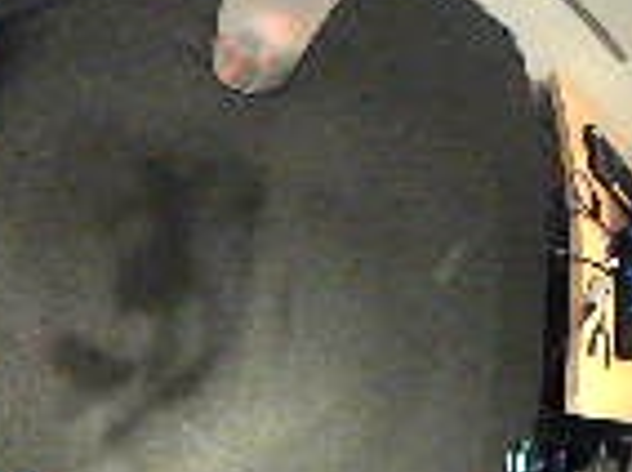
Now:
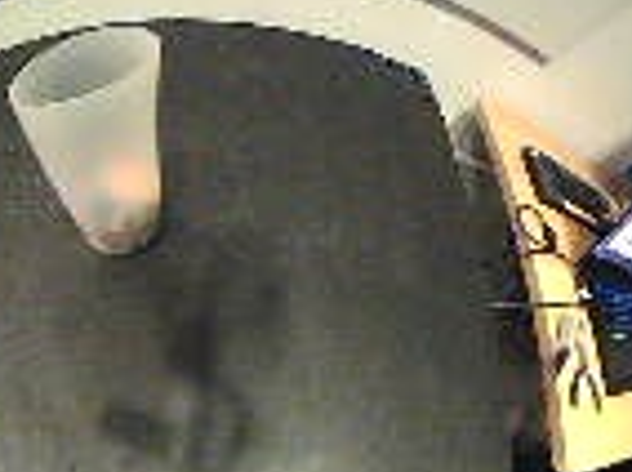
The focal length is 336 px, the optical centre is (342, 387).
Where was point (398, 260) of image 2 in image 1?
[480, 177]
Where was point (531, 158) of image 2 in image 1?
[592, 135]
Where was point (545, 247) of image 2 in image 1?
[590, 211]
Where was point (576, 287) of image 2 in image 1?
[609, 255]
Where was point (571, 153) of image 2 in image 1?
[624, 144]
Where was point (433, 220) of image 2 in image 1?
[510, 155]
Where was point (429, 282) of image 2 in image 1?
[501, 204]
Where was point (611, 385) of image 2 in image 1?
[620, 350]
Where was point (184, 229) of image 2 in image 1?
[305, 91]
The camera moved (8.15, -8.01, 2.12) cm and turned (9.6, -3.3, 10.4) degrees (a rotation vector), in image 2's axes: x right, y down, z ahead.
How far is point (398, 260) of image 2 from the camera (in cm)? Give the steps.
Same point in image 1: (480, 177)
Lens distortion: too large to triangulate
Estimated depth: about 35.6 cm
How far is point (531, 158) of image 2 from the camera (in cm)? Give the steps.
Same point in image 1: (592, 135)
Lens distortion: too large to triangulate
Estimated depth: about 51.1 cm
